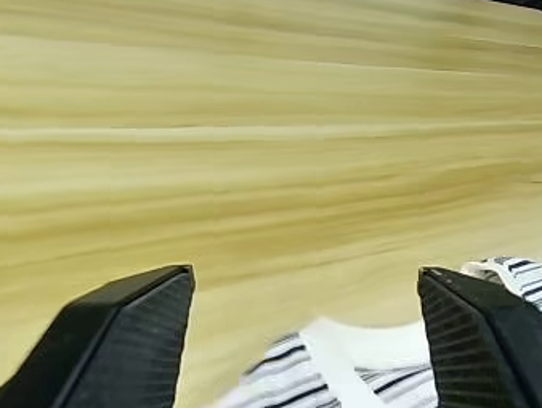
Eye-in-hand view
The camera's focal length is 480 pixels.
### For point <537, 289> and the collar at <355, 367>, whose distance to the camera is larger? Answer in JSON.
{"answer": "point <537, 289>"}

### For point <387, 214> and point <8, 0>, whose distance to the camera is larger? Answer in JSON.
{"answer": "point <8, 0>"}

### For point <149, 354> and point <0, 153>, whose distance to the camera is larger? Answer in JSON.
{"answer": "point <0, 153>"}

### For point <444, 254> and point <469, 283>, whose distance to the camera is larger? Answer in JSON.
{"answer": "point <444, 254>"}

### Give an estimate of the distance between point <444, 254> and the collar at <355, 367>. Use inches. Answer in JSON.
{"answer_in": 5}

